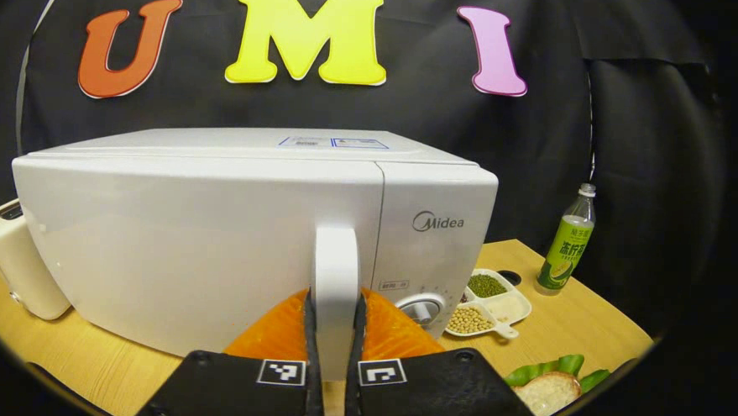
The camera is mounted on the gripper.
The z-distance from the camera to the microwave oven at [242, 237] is 12.4 centimeters.
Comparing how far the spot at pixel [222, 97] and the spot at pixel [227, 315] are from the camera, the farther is the spot at pixel [222, 97].
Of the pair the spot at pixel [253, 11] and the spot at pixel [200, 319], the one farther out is the spot at pixel [253, 11].
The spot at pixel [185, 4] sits 31.2 centimeters from the camera.
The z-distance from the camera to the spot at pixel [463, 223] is 14.8 centimeters.
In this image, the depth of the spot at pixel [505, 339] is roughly 27.4 centimeters.
